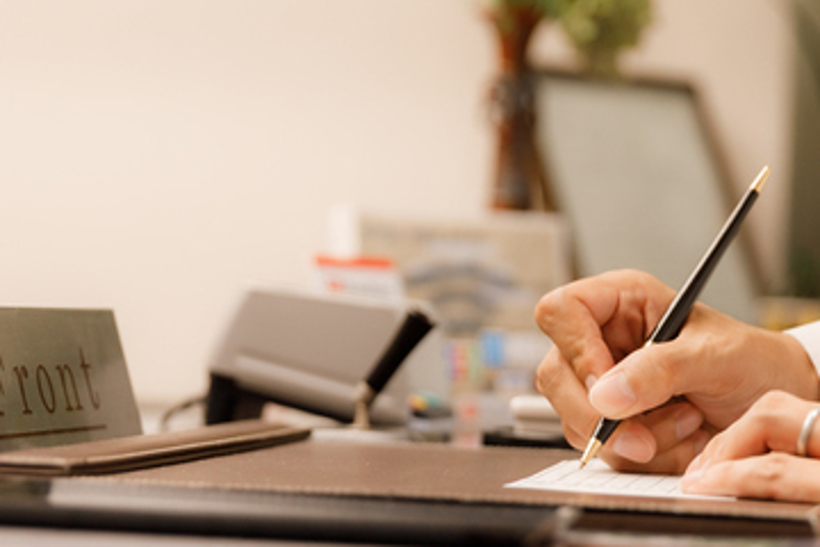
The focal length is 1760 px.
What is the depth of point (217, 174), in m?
1.089
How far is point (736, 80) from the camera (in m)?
1.481
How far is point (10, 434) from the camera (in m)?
0.607
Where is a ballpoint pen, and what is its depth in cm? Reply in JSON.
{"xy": [686, 299], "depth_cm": 68.0}
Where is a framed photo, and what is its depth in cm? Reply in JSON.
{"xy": [641, 183], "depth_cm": 135.1}
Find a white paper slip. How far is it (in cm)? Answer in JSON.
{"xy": [607, 482], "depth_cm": 61.3}
